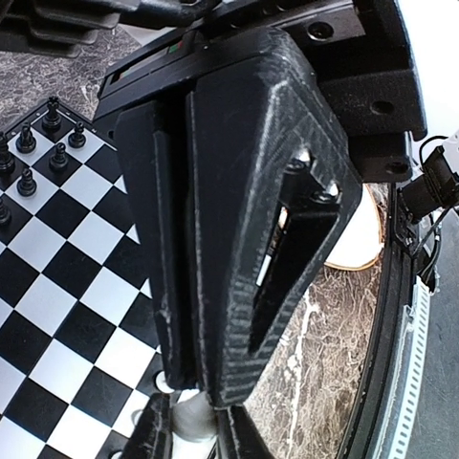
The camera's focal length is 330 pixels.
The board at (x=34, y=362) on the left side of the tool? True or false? True
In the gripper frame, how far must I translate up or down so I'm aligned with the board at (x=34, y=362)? Down: 6.5 cm
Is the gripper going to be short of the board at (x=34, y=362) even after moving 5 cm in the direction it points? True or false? True
